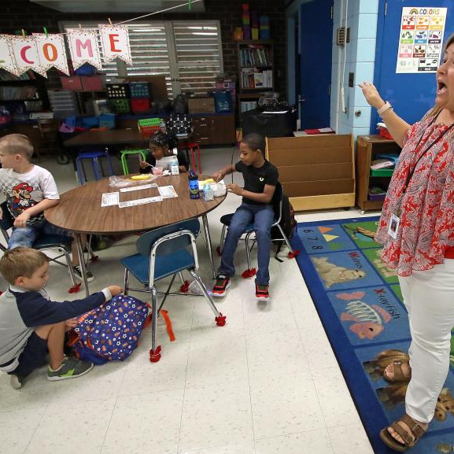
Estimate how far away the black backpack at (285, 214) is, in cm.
301.5
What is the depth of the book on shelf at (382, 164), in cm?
377.3
